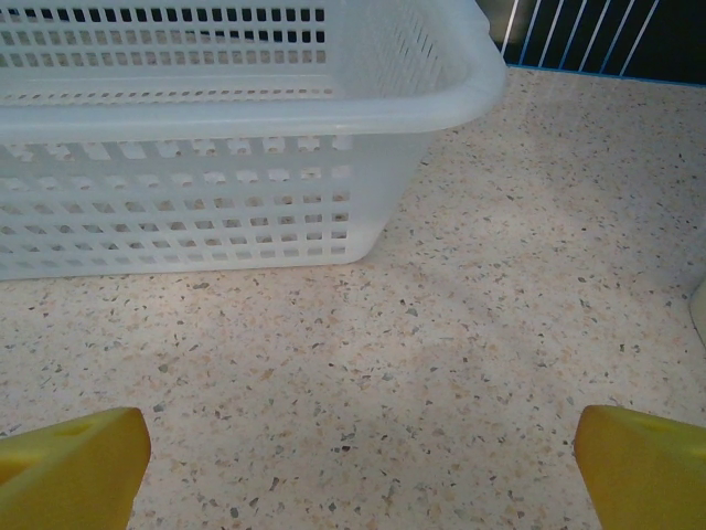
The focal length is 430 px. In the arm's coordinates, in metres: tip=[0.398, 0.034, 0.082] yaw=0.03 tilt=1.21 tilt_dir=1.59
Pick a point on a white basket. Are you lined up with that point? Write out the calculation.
White basket: at (182, 135)
Spot straight below the gripper: (350, 515)
Gap right in the image ≈ -0.047 m
Gap up in the image ≈ 0.063 m
Image right, in the arm's axes = (cos(yaw), sin(yaw)) = (cos(0.03), sin(0.03)) = (1.000, 0.030)
Image up, in the arm's axes = (-sin(yaw), cos(yaw)) = (-0.030, 1.000)
Move = gap right × image right + gap up × image up = -0.047 × (1.000, 0.030) + 0.063 × (-0.030, 1.000) = (-0.049, 0.062) m
New position = tip + move = (0.398, 0.034) + (-0.049, 0.062) = (0.349, 0.096) m
Distance to move = √((-0.049)² + 0.062²) = 0.079 m
Lined up (within 0.02 m)? 0.079 ≥ 0.02, so no
